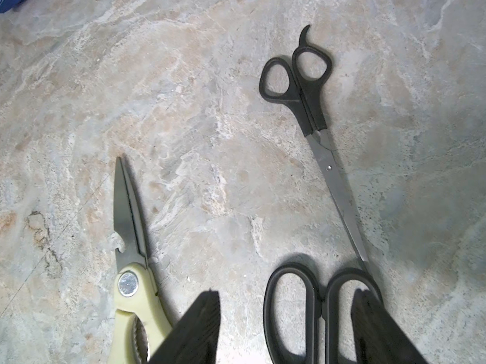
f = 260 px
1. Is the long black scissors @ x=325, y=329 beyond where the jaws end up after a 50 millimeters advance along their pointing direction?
No
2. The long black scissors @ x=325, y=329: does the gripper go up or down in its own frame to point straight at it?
Down
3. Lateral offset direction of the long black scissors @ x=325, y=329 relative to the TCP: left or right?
right
